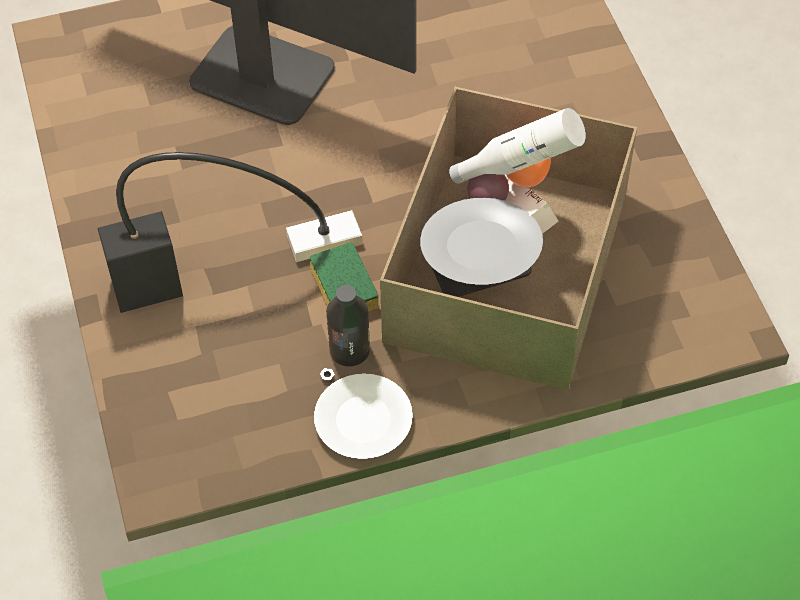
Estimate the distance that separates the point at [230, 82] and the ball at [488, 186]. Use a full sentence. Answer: The 3D distance between the point at [230, 82] and the ball at [488, 186] comes to 0.56 m.
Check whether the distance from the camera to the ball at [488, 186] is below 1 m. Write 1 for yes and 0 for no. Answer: 0
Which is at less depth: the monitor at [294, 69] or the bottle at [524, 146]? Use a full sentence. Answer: Looking at the monitor at [294, 69] and the bottle at [524, 146], what sits nearer the lens is the bottle.
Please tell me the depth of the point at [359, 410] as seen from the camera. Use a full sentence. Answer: In this image, the depth of the point at [359, 410] is roughly 2.44 m.
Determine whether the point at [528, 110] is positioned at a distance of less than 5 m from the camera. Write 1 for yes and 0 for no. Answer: 1
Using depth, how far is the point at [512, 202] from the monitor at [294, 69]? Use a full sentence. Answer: The estimated distance from the monitor at [294, 69] to the point at [512, 202] is 0.53 m.
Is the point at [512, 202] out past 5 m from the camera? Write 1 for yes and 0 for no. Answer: 0
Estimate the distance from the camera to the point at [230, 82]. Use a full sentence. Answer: The camera sees the point at [230, 82] at a depth of 2.81 m.
